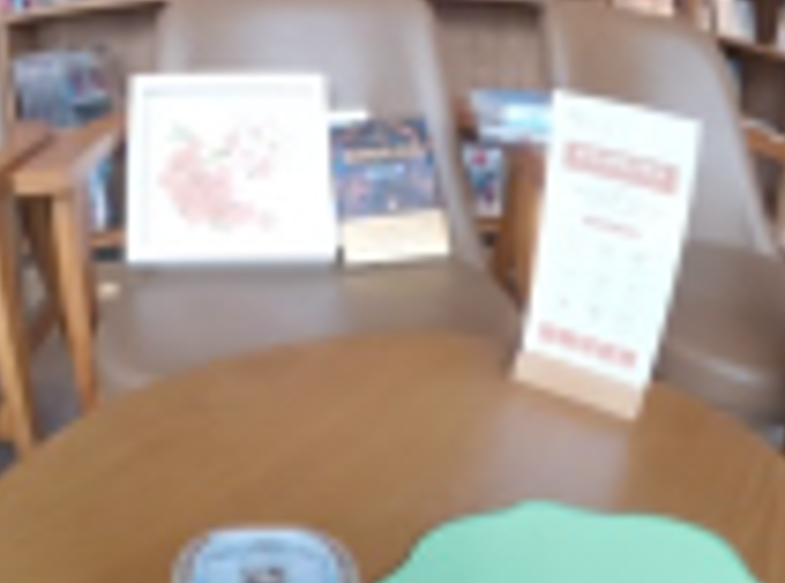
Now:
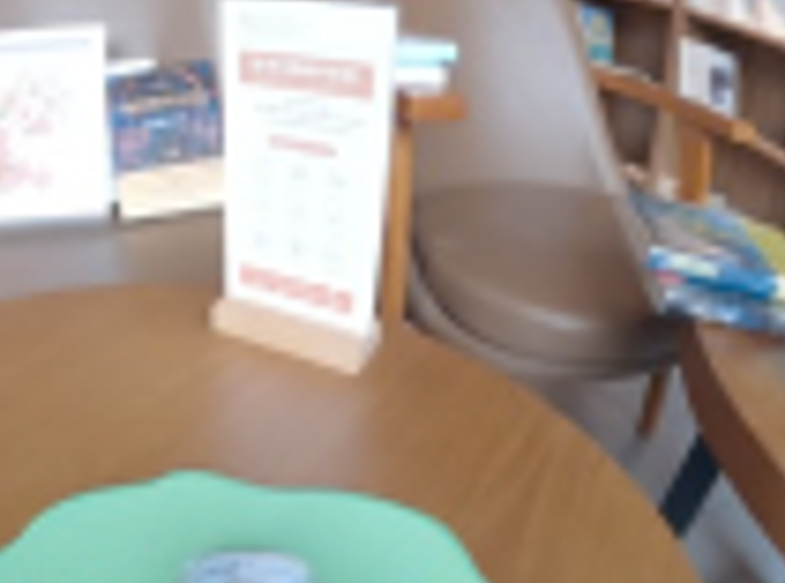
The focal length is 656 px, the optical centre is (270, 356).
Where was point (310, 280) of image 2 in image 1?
[602, 339]
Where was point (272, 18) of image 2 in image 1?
[597, 116]
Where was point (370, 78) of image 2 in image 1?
[674, 176]
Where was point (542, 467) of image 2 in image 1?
[776, 496]
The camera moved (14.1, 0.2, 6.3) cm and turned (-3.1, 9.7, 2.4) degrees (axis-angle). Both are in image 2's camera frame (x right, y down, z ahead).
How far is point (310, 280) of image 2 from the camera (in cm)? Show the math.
Same point in image 1: (602, 339)
Lens distortion: too large to triangulate
Depth by eye: about 41.0 cm
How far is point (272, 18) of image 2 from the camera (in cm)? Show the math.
Same point in image 1: (597, 116)
Lens distortion: too large to triangulate
Depth by eye: about 33.0 cm
